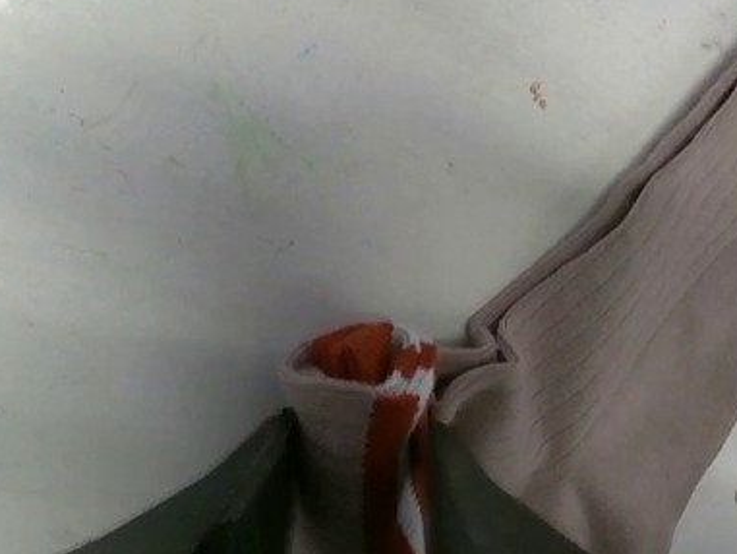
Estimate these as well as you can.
Tell the distance of the fingers tips to the grey-brown ribbed sock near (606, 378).

7.2 cm

